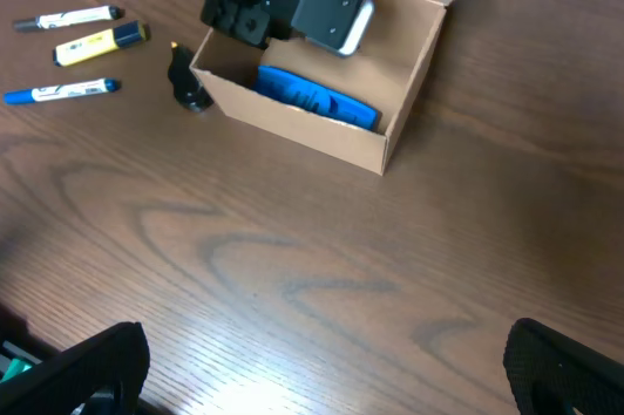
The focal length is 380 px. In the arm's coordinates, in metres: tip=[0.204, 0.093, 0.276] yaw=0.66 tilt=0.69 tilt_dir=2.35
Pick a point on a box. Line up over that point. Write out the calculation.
Box: pixel (304, 117)
Spot straight below the gripper: (352, 319)
Error right in the picture ≈ -0.039 m
Error up in the picture ≈ 0.175 m
Picture right, in the arm's axes = (cos(yaw), sin(yaw)) = (cos(0.66), sin(0.66)) = (0.790, 0.613)
Picture up, in the arm's axes = (-sin(yaw), cos(yaw)) = (-0.613, 0.790)
Move = error right * picture right + error up * picture up = -0.039 * (0.790, 0.613) + 0.175 * (-0.613, 0.790) = (-0.138, 0.114) m
New position = tip + move = (0.204, 0.093) + (-0.138, 0.114) = (0.066, 0.207) m
Length of the move = sqrt((-0.138)^2 + 0.114^2) = 0.179 m
Lined up before moving (within 0.02 m)? 0.179 >= 0.02, so no
